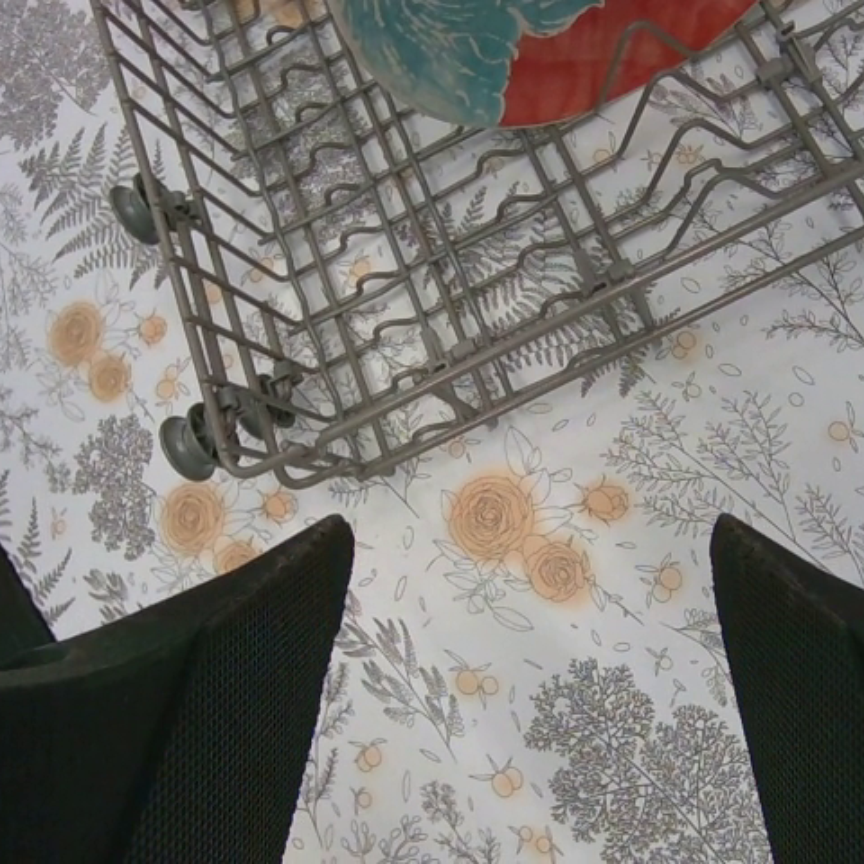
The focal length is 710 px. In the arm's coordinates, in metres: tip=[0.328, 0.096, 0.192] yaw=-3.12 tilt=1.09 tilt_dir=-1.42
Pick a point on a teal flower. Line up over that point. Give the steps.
Teal flower: pixel (452, 51)
Where the gripper would land: (631, 557)
Error right in the image ≈ -0.060 m
Error up in the image ≈ 0.207 m
Image right, in the arm's axes = (cos(yaw), sin(yaw)) = (cos(-3.12), sin(-3.12)) = (-1.000, -0.022)
Image up, in the arm's axes = (-sin(yaw), cos(yaw)) = (0.022, -1.000)
Move = error right · image right + error up · image up = -0.060 · (-1.000, -0.022) + 0.207 · (0.022, -1.000) = (0.065, -0.206) m
Goal = tip + move = (0.328, 0.096) + (0.065, -0.206) = (0.393, -0.110) m
Length of the move = √(0.065² + (-0.206)²) = 0.216 m
Lined up already (within 0.02 m)? 0.216 ≥ 0.02, so no
